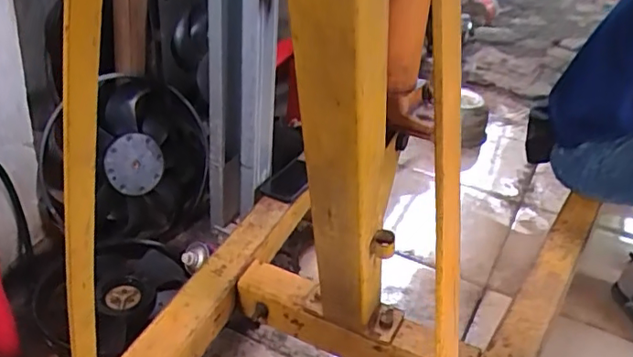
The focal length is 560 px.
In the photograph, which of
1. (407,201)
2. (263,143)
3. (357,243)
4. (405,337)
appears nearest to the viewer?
(357,243)

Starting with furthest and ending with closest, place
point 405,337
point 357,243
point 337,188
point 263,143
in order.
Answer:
point 263,143 → point 405,337 → point 357,243 → point 337,188

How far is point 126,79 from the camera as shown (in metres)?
1.043

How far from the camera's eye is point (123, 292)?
3.205 ft

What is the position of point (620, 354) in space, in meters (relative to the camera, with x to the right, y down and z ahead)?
(0.557, 0.323, 1.035)

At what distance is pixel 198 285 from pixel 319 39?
514mm

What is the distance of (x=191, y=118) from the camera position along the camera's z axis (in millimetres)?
1130

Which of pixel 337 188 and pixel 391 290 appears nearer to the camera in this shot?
pixel 337 188

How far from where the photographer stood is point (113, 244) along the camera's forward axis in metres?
1.036

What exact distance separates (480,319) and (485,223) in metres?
0.285

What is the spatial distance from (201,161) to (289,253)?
292mm

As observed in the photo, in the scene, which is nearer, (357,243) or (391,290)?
(357,243)

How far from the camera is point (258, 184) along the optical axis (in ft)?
3.556

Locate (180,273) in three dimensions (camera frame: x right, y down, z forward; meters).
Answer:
(-0.259, 0.180, 1.075)

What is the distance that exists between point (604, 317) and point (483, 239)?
0.938 feet

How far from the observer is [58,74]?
1014mm

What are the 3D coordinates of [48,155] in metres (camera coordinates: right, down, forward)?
(-0.462, -0.040, 0.976)

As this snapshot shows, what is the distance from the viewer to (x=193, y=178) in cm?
127.3

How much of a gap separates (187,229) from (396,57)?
73.1cm

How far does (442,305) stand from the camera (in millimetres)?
400

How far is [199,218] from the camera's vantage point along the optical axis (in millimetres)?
1214

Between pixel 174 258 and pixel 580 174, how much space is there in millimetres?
790
